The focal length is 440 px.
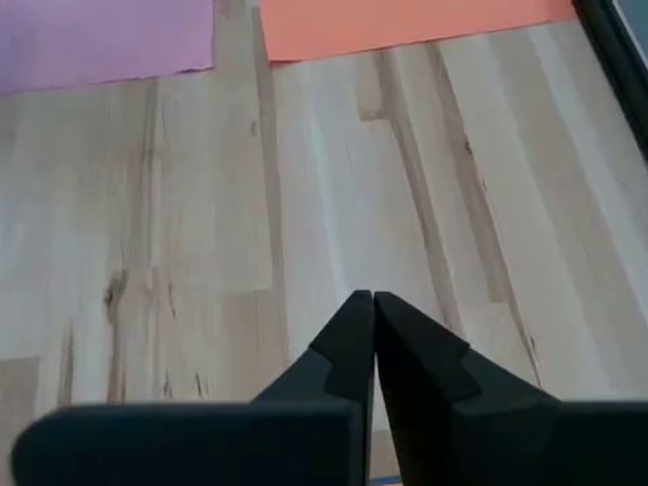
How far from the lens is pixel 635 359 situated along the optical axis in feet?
0.974

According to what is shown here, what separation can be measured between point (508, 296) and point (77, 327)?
1.047ft

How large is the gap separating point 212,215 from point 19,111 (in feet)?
0.725

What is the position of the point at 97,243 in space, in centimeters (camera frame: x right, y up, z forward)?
(-18.0, 0.0, 35.3)

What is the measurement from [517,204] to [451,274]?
0.082 meters

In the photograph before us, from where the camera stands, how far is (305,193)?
359 mm

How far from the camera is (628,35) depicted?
38.5 centimetres

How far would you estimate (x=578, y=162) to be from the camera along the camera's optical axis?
14.02 inches

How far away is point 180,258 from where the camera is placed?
0.344m

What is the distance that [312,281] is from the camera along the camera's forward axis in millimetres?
331

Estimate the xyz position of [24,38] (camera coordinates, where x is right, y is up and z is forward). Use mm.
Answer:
(-299, 204, 442)

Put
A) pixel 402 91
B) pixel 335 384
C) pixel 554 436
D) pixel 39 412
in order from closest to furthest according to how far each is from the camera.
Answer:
pixel 554 436 → pixel 335 384 → pixel 39 412 → pixel 402 91

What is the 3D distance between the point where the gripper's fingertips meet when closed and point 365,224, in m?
0.240

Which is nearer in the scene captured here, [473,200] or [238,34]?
[473,200]

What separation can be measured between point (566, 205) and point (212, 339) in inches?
11.48

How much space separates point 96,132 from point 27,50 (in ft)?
0.442

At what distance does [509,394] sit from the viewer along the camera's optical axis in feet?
0.197

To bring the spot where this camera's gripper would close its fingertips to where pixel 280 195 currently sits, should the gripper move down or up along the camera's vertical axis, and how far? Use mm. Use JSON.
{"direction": "up", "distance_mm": 58}

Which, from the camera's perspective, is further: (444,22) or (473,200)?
(444,22)

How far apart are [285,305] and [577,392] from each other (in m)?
0.211

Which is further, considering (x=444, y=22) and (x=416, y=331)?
(x=444, y=22)

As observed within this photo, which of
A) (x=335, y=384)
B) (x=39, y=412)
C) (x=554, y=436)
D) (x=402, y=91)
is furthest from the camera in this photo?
(x=402, y=91)

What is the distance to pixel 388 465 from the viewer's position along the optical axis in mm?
282

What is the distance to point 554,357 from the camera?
0.987 ft

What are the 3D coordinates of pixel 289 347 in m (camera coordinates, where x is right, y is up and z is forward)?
(-0.024, -0.075, 0.313)

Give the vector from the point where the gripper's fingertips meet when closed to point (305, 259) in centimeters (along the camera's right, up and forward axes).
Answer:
(-2.7, 0.6, 22.9)

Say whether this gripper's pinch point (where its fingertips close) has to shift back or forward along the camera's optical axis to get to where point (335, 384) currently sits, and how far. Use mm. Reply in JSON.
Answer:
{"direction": "back", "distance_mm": 46}
